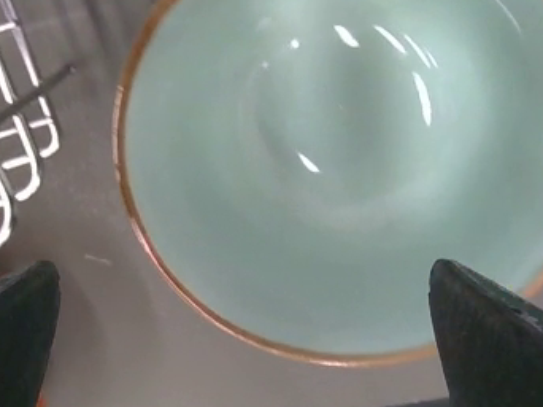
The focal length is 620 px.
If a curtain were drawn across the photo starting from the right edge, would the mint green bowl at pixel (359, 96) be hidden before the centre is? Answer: Yes.
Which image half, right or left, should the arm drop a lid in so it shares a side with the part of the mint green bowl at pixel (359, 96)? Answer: Right.
